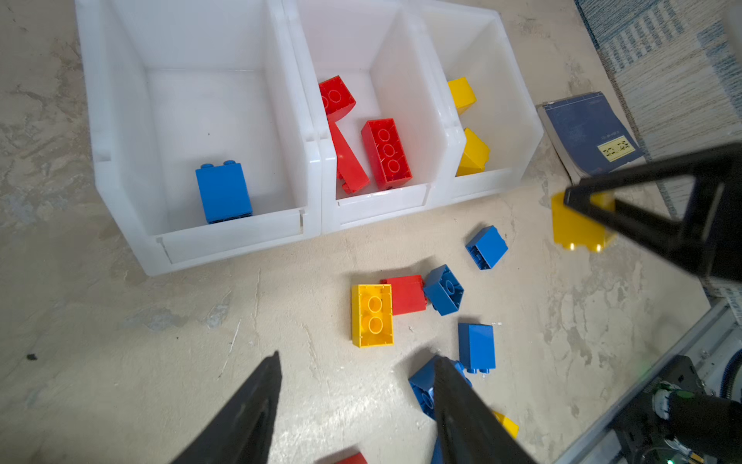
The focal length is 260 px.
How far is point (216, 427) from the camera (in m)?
0.064
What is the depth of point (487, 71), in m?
0.302
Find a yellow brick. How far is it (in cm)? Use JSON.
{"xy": [372, 297], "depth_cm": 22.8}
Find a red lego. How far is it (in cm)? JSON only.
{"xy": [382, 144], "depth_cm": 26.7}
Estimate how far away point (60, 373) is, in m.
0.170
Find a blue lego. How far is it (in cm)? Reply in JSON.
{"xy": [222, 187], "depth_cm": 19.5}
